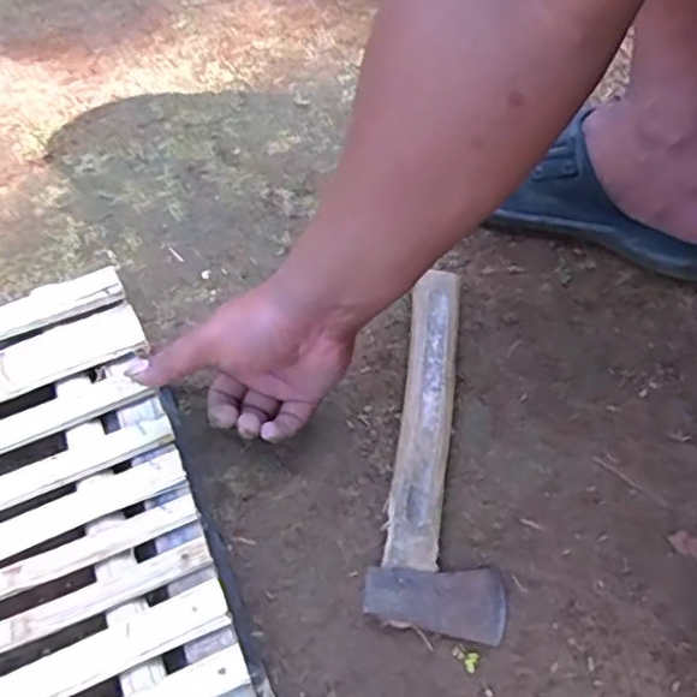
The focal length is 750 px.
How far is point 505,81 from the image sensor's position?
1.080 feet

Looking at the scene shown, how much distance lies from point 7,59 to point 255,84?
0.263 m

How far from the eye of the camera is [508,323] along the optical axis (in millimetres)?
591

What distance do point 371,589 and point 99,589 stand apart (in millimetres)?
167

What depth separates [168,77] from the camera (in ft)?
2.478

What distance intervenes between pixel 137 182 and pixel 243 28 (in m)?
0.233

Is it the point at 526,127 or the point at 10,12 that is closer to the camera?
the point at 526,127

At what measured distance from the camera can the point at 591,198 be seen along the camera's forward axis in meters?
0.565

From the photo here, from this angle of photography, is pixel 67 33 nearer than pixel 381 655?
No

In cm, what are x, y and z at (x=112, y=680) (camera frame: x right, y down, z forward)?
(-13.4, 18.9, 42.5)

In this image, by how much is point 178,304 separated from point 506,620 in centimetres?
34.7

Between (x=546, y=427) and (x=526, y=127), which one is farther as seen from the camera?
(x=546, y=427)

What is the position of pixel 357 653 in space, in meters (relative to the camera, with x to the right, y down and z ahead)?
(0.006, 0.192, 0.469)

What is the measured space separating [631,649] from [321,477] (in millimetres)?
228

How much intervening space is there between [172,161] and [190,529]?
14.58 inches

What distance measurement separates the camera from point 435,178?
0.363 meters

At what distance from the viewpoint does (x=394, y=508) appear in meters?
0.500

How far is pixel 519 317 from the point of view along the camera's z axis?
0.592 meters

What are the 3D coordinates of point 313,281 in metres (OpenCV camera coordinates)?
(-0.021, -0.039, 0.434)

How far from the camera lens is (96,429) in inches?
20.39

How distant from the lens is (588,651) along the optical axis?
466mm

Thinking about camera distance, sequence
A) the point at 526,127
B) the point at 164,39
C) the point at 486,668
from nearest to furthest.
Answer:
the point at 526,127
the point at 486,668
the point at 164,39

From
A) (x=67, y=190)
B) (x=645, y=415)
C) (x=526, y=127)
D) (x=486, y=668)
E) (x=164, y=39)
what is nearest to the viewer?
(x=526, y=127)
